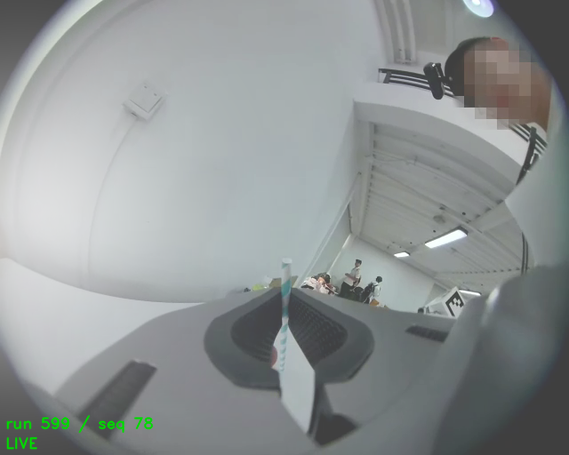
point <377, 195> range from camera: 97.5 inches
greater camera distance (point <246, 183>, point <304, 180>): point <304, 180>
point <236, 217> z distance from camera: 21.9 inches
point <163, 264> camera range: 14.7 inches
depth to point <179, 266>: 16.9 inches
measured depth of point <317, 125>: 26.7 inches
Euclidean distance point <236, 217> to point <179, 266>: 12.0 inches
